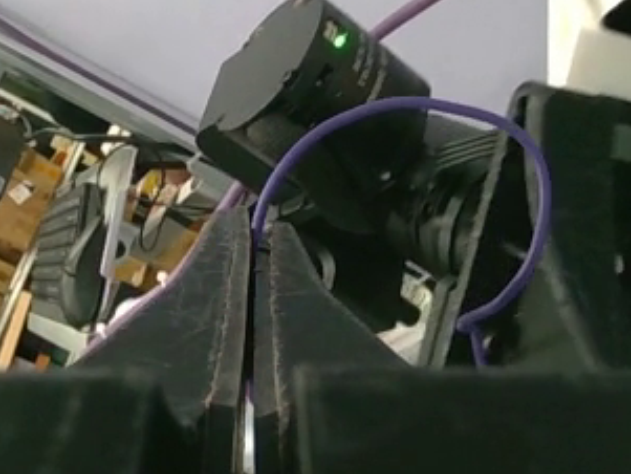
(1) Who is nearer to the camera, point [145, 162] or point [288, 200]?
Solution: point [288, 200]
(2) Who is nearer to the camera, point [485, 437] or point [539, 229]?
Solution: point [485, 437]
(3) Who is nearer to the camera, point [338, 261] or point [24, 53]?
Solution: point [338, 261]
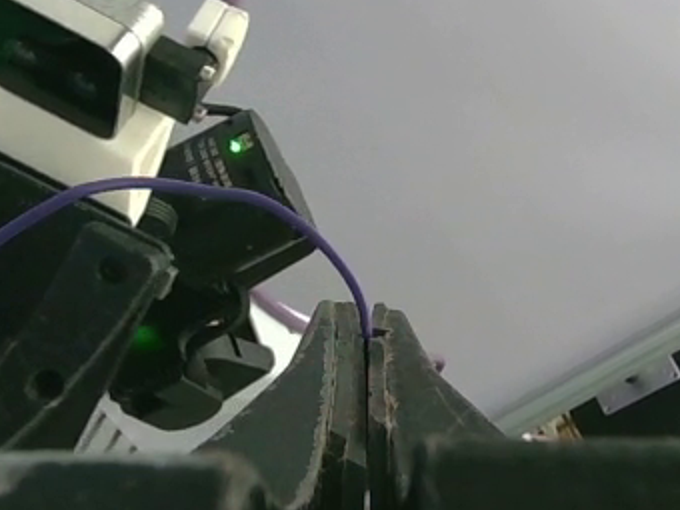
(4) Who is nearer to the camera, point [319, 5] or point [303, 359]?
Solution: point [303, 359]
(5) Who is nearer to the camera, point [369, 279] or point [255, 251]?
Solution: point [255, 251]
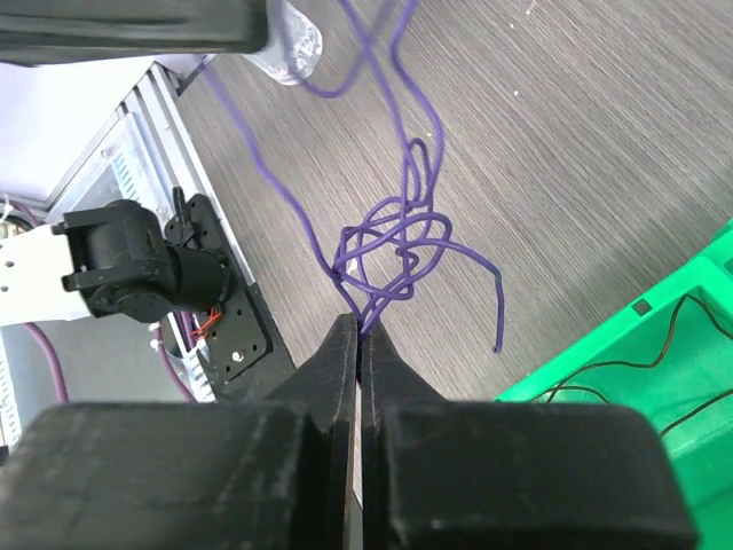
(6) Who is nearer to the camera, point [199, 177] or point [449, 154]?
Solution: point [449, 154]
